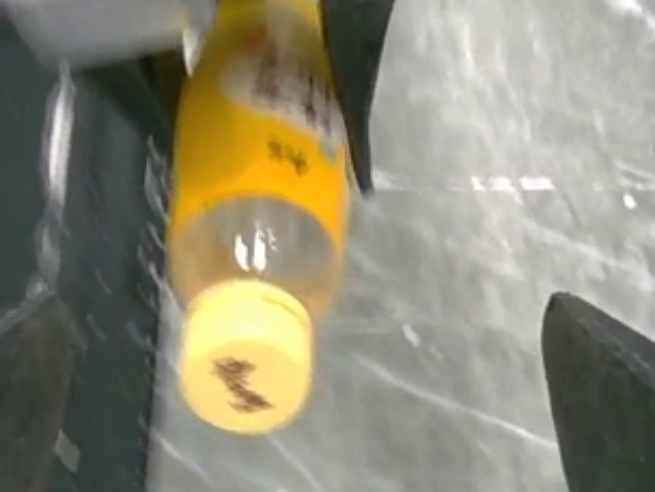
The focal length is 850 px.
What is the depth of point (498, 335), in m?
0.453
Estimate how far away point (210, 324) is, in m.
0.190
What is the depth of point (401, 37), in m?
0.498
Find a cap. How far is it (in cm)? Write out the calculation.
Pixel: (248, 333)
Endpoints: (247, 281), (247, 432)
Apparent size = 432 − 281 = 151 px
Actual size ≈ 3.4 cm
Distance = focal length × actual size / apparent size = 850 × 3.4 / 151 = 19.1 cm
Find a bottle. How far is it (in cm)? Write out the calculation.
Pixel: (259, 208)
Endpoints: (174, 202), (346, 217)
Apparent size = √((346 − 174)² + (217 − 202)²) = 173 px
Actual size ≈ 4.8 cm
Distance = focal length × actual size / apparent size = 850 × 4.8 / 173 = 23.6 cm
